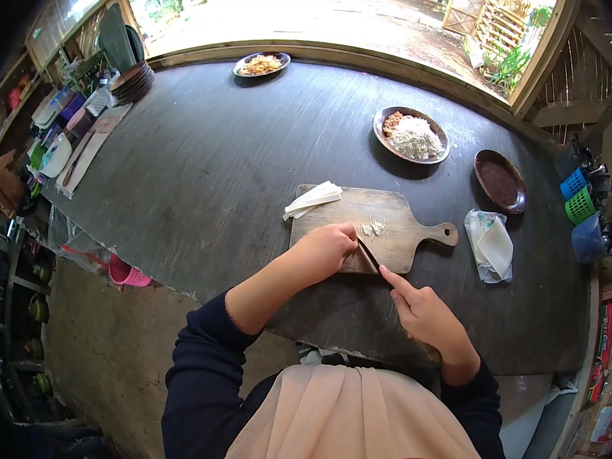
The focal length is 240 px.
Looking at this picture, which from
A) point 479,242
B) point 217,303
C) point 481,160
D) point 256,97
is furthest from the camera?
point 256,97

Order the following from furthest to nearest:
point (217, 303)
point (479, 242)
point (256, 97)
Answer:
point (256, 97) → point (479, 242) → point (217, 303)

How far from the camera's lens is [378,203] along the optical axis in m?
0.42

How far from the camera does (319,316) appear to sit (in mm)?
362

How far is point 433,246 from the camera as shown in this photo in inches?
15.67

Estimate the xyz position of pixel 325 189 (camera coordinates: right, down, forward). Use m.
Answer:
(0.035, -0.074, 0.426)

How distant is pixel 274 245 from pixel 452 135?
1.775 ft

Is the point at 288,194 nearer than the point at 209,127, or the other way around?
the point at 288,194

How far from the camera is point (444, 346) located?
0.815 ft

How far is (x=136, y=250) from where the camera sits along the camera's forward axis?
41.7cm

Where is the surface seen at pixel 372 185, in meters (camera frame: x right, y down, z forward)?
(0.132, -0.089, 0.452)

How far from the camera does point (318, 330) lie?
1.166ft

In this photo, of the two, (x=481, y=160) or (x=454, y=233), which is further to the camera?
(x=481, y=160)

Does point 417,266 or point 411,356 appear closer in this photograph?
point 411,356

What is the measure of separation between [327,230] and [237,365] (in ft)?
0.79

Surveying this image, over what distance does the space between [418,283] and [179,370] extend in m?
0.40

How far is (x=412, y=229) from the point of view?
1.306 ft

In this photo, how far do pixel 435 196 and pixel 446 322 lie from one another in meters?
0.28

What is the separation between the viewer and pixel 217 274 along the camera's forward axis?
39.4 centimetres

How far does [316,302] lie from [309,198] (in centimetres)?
18.1

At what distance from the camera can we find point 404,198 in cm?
42.3

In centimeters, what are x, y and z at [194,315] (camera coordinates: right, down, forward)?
(-16.9, 12.7, 30.7)

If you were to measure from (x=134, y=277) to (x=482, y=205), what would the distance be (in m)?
1.71
